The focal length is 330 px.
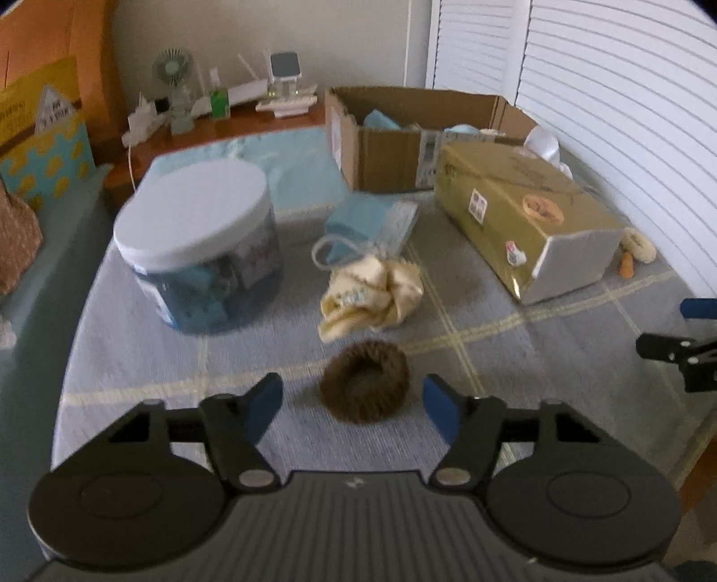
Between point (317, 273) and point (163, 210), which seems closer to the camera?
point (163, 210)

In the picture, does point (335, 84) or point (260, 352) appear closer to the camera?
point (260, 352)

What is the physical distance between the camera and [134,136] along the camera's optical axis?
0.578 meters

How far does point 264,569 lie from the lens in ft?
0.119

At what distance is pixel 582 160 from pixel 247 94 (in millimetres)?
737

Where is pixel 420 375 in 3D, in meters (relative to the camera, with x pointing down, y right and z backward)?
(0.040, 0.035, -0.173)

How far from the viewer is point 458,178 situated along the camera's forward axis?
23.5cm

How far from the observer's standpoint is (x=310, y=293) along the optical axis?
21.4 centimetres

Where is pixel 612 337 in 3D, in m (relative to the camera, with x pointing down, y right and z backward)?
(0.026, 0.185, -0.186)

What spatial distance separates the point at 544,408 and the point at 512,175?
0.180m

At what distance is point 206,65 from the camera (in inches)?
26.62

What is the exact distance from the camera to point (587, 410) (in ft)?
0.498

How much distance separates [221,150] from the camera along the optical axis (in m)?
0.375

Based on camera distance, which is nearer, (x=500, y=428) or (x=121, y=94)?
(x=500, y=428)

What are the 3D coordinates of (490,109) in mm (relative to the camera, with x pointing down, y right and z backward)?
(-252, 180, -361)

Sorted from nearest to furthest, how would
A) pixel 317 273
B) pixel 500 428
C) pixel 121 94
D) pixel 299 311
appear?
pixel 500 428, pixel 299 311, pixel 317 273, pixel 121 94

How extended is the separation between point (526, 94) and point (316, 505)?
0.620 m

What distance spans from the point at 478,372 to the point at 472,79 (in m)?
0.739

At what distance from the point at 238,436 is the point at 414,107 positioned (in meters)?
0.395

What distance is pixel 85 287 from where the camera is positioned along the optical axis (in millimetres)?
452

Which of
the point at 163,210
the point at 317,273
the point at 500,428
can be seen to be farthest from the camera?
the point at 317,273

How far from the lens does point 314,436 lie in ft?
0.496

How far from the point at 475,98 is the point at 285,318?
0.364m
